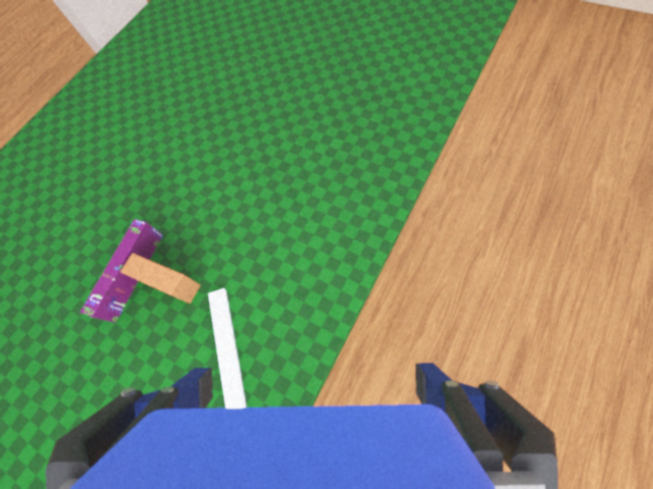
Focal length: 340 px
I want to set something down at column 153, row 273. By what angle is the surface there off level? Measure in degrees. 0
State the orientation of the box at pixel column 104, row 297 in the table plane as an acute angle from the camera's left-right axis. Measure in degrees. 71
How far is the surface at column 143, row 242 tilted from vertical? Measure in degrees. 0
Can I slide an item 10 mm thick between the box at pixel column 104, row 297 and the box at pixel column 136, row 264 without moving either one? No.
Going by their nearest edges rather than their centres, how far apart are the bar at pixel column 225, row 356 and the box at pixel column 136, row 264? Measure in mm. 18
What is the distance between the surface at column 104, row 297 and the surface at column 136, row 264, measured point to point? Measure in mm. 51
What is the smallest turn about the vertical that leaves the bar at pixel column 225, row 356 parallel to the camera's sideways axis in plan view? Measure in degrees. 74
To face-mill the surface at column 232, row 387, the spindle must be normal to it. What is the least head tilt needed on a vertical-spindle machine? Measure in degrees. 0
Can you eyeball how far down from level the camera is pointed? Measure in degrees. 66
